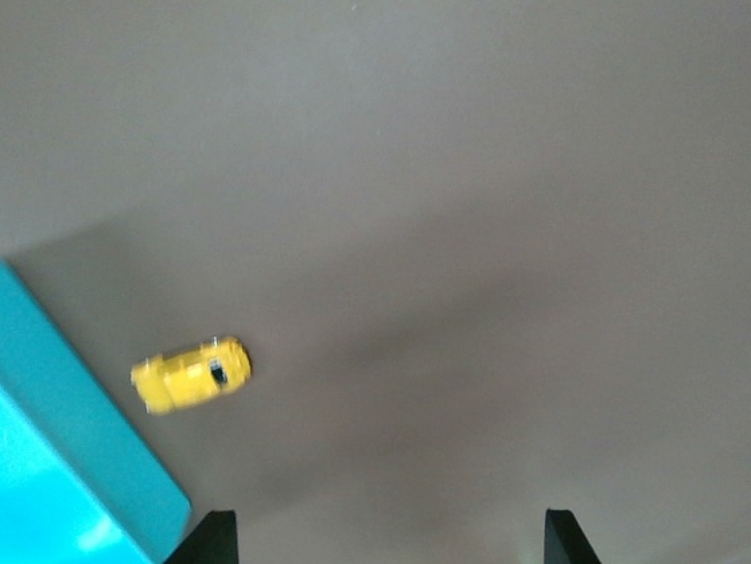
### Is a small leftward camera yaw a good way to centre the bin at pixel (88, 427)?
1) yes
2) no
1)

### Pushing the bin at pixel (88, 427) from its right side in the image, would it travel toward the middle or the edge of the photo?
1) the middle
2) the edge
2)

### Suppose a robot drags the car a little to the right. Relative to the image, is that toward the centre or away from the centre?
1) away from the centre
2) toward the centre
2)

### Suppose you stand behind the camera facing the same way. Which shoulder, left or right, is the car closer to?
1) left
2) right
1)

